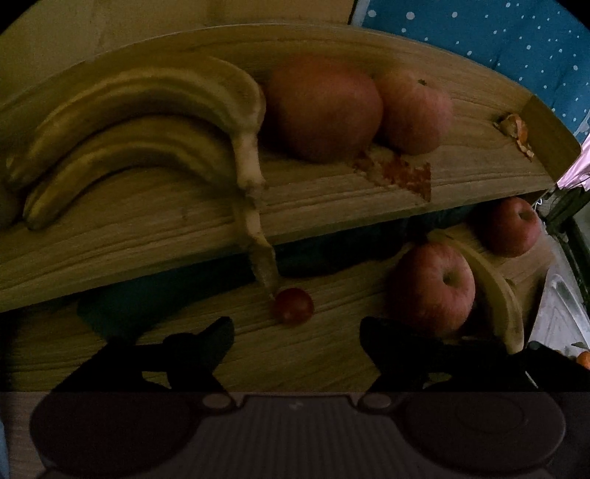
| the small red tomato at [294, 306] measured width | 1.1 inches |
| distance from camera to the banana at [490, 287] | 6.6 inches |
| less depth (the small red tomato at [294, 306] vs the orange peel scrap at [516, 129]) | the small red tomato |
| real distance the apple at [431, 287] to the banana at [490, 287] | 2.5 inches |
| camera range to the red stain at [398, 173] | 6.6 inches |
